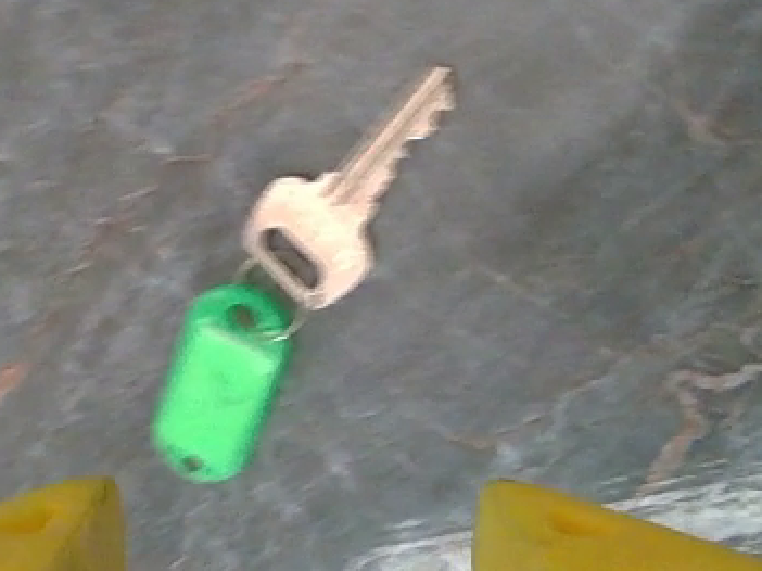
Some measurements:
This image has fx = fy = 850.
Gripper needs to face the short silvery blade seen at <352, 196>. What's the shift across and up/down? Tell me briefly.
=> 1 cm to the right and 0 cm up, roughly.
How far must I push the gripper forward so the fingertips line up with the short silvery blade seen at <352, 196>? Answer in a sentence.
=> That'd be 7 cm.
